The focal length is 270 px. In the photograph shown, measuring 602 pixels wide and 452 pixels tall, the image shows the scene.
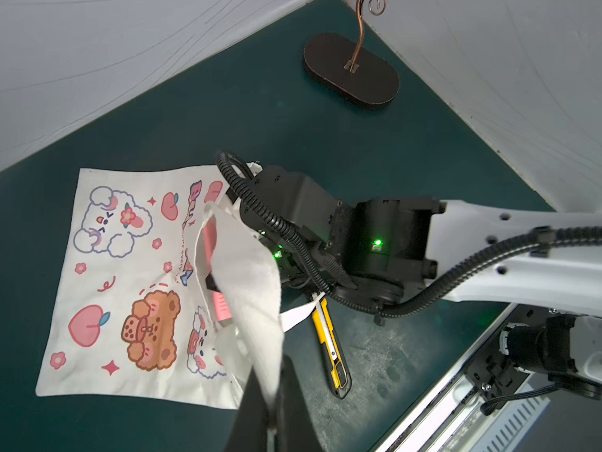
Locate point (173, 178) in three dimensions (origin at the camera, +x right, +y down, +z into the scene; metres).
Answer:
(-0.242, -0.085, 0.478)

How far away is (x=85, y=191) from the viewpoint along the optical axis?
0.445m

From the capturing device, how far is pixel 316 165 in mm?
528

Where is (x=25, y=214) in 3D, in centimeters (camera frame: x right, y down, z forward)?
(-49.1, -1.8, 42.0)

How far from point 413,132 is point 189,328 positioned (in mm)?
556

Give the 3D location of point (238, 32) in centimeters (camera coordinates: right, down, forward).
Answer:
(-14.2, -40.4, 57.7)

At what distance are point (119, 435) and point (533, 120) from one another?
0.875 m

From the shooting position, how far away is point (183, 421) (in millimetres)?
381

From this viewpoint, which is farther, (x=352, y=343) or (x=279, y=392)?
(x=352, y=343)

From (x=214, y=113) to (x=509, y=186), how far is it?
60.7 centimetres

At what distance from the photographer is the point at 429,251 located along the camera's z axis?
205 millimetres

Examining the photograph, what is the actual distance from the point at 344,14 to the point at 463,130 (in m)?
0.375

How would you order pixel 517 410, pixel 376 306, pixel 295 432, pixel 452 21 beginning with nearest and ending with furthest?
pixel 295 432 < pixel 376 306 < pixel 517 410 < pixel 452 21

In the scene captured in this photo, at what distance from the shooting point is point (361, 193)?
526 mm

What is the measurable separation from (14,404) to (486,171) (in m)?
0.895

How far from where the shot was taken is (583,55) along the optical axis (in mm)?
467

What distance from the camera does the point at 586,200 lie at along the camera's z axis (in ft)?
1.889

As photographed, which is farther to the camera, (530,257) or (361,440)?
(361,440)

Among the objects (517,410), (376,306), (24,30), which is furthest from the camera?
(517,410)

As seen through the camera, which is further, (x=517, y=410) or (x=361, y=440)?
(x=517, y=410)

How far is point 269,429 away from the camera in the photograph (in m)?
0.078

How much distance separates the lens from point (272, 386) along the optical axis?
77mm

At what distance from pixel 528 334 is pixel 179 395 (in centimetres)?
53.0
